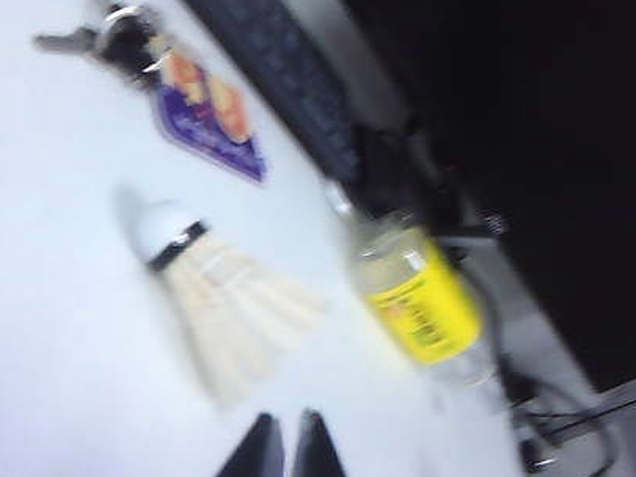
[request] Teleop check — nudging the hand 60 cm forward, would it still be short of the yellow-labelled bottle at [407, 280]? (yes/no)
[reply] no
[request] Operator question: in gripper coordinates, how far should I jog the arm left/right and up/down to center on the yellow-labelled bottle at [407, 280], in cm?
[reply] right: 3.7 cm and down: 24.1 cm
